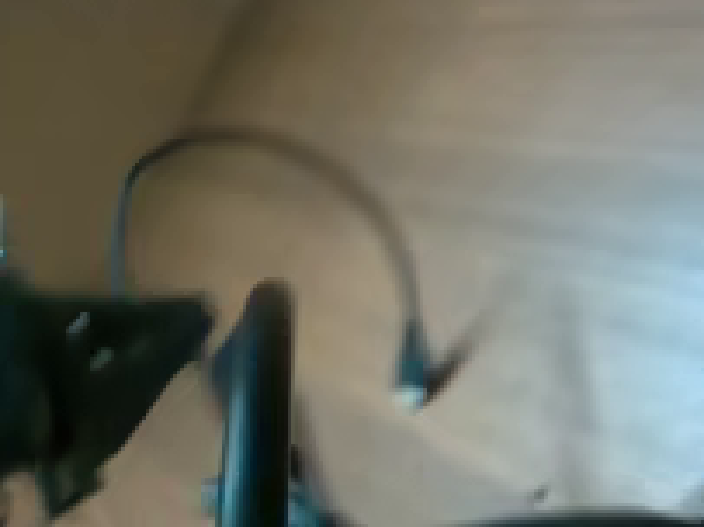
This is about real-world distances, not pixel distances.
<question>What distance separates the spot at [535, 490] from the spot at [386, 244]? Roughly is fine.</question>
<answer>I'd say 9 inches.</answer>
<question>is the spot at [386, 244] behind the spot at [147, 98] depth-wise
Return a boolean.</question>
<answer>false</answer>
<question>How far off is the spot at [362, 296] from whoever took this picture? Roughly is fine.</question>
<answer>Its depth is about 30 inches.</answer>
